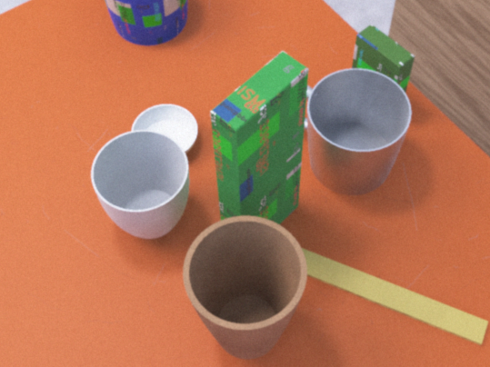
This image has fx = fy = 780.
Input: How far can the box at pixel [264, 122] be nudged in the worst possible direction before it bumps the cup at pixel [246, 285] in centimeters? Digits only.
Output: 1.5
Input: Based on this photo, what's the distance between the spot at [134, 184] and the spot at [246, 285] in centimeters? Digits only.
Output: 12.6
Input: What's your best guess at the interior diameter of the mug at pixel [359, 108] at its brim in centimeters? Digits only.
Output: 7.4
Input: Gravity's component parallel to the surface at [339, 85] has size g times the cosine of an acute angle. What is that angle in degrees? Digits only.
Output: 3
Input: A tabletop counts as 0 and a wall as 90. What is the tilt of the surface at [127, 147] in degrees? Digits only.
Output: 87
